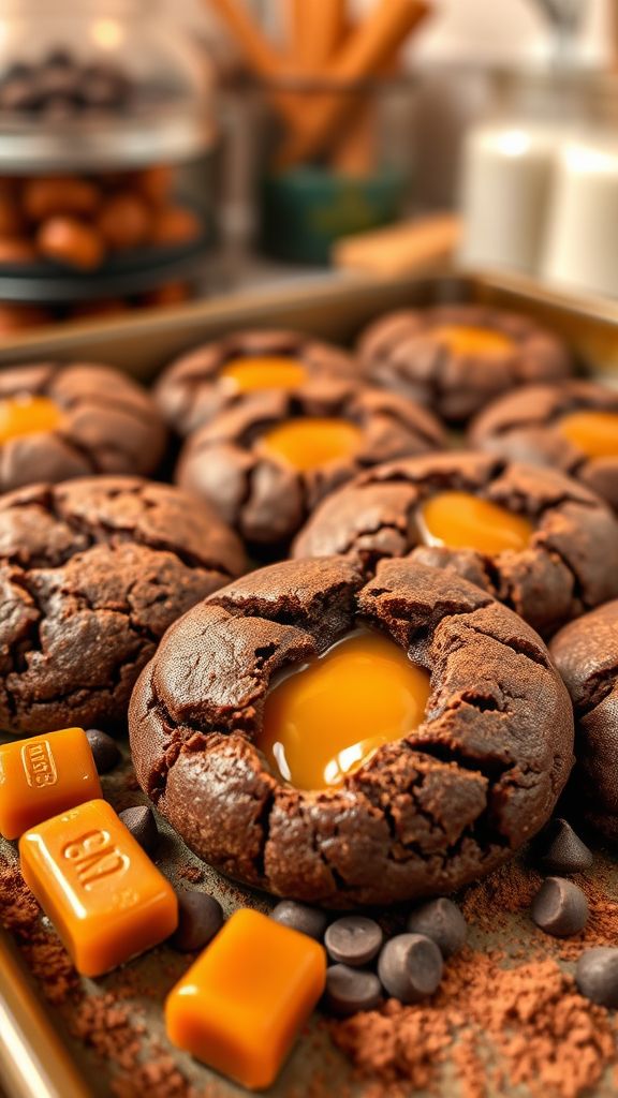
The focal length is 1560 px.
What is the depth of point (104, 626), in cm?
31.1
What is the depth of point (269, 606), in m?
0.292
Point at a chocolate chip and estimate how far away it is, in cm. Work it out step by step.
Location: (410, 967)
Opposite edges: (410, 934), (410, 1002)
Size in the image = 1002 - 934 = 68 px
Real size ≈ 1.1 cm
Distance = focal length · real size / size in the image = 1560 · 1.1 / 68 = 25.2 cm
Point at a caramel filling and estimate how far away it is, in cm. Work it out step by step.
Location: (341, 711)
Opposite edges: (270, 763), (409, 659)
Size in the image = √((409 - 270)² + (763 - 659)²) = 174 px
Real size ≈ 3.1 cm
Distance = focal length · real size / size in the image = 1560 · 3.1 / 174 = 27.8 cm
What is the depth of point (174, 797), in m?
0.275
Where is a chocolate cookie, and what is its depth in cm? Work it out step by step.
Location: (402, 781)
Opposite edges: (132, 725), (571, 744)
Size in the image = √((571 - 132)² + (744 - 725)²) = 439 px
Real size ≈ 7.7 cm
Distance = focal length · real size / size in the image = 1560 · 7.7 / 439 = 27.4 cm
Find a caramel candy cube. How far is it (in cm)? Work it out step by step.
Location: (97, 886)
Opposite edges: (53, 818), (141, 952)
Size in the image = √((141 - 53)² + (952 - 818)²) = 160 px
Real size ≈ 2.7 cm
Distance = focal length · real size / size in the image = 1560 · 2.7 / 160 = 26.3 cm
